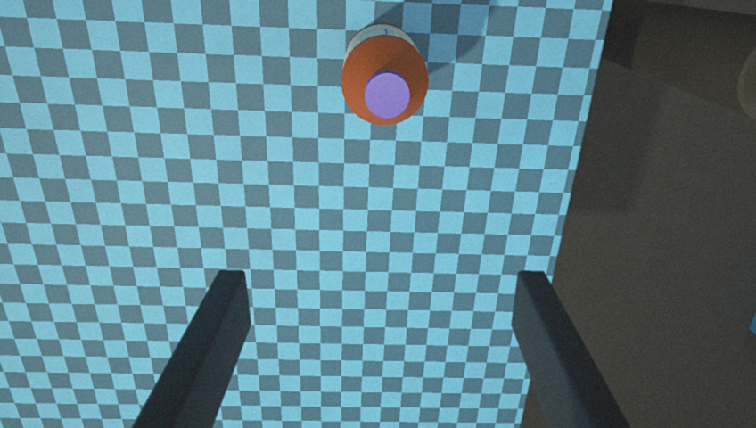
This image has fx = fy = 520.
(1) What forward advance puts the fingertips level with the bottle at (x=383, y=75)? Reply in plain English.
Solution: The approach-axis offset between the TCP and the bottle at (x=383, y=75) is 22.8 cm.
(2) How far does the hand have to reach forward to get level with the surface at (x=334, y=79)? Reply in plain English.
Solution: The fingertips would draw even with the surface at (x=334, y=79) after a forward move of 36.7 cm.
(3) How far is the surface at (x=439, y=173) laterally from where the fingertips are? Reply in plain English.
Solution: In the left-right direction, the surface at (x=439, y=173) is displaced from the claw by 5.8 cm to the right.
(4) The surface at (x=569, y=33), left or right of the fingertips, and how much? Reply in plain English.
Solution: The left/right displacement of the surface at (x=569, y=33) relative to the tool tip is 16.8 cm to the right.
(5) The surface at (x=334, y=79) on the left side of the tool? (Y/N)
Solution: Y
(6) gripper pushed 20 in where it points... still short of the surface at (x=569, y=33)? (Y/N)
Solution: N
